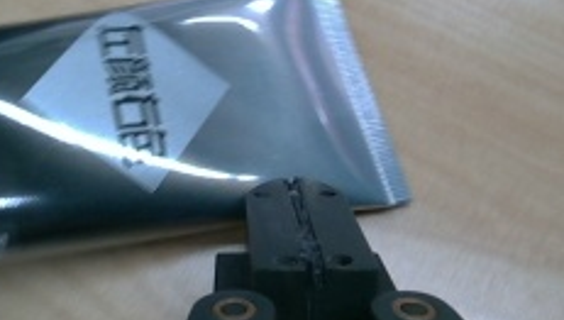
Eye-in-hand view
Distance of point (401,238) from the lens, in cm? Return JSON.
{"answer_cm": 11.7}

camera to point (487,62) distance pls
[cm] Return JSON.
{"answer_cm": 13.9}

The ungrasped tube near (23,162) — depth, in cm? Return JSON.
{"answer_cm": 9.6}

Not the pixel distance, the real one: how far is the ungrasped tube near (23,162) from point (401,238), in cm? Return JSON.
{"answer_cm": 7.9}

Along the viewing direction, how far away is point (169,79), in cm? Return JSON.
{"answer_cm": 11.3}

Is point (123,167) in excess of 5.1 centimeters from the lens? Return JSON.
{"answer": true}

